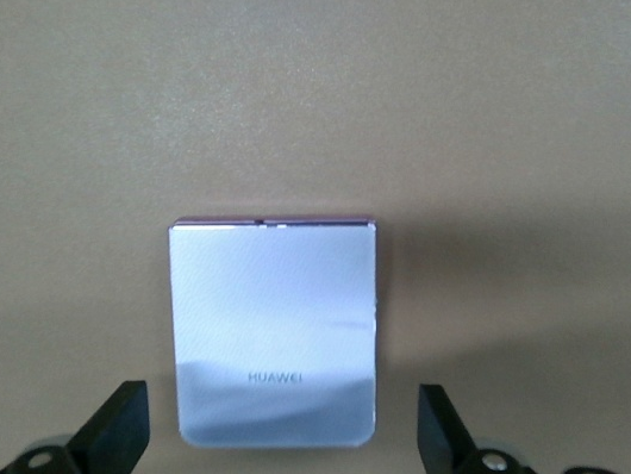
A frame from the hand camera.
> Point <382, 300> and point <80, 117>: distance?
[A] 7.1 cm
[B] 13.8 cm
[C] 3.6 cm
B
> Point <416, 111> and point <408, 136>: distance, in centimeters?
1.0 cm
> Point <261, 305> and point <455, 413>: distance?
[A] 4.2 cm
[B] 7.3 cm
B
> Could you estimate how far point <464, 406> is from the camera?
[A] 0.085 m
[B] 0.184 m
B
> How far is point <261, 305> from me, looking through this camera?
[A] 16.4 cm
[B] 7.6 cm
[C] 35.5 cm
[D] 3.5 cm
A
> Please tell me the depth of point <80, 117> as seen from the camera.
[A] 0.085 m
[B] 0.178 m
B
